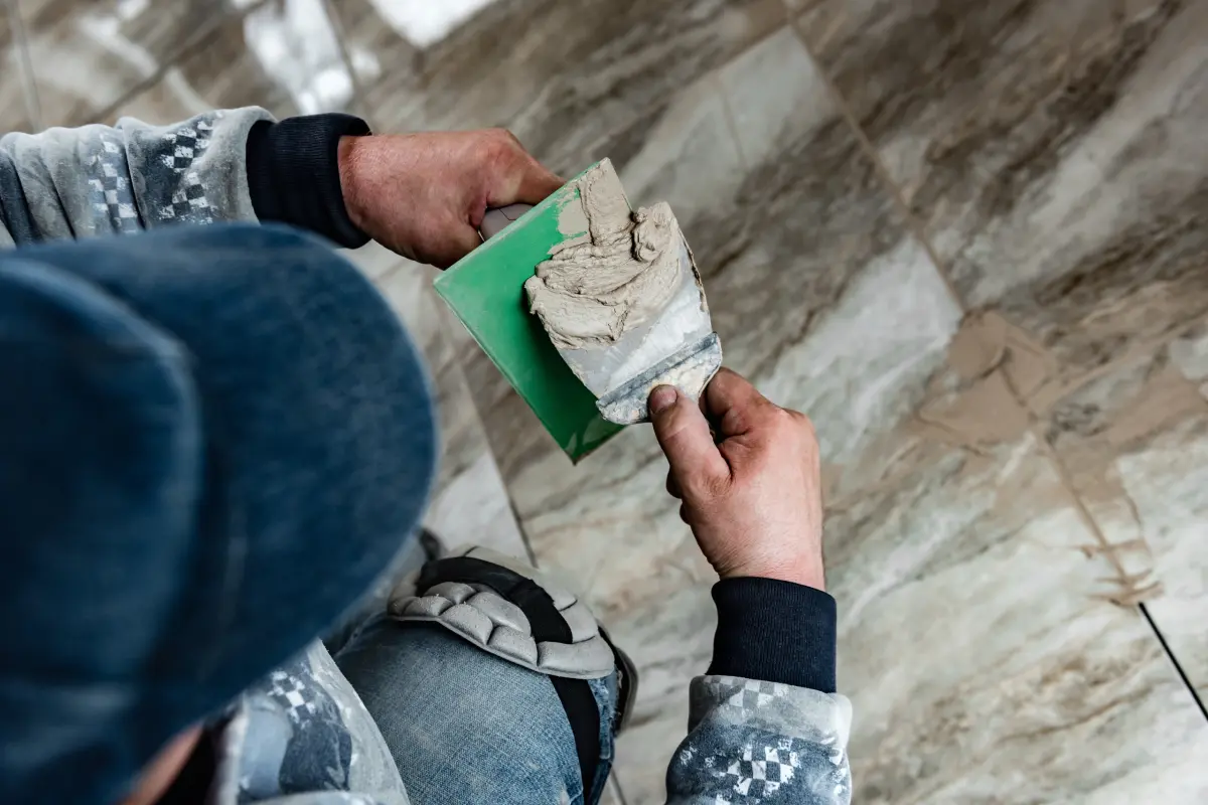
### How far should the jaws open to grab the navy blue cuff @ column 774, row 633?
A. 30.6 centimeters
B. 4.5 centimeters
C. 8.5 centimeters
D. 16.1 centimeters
C. 8.5 centimeters

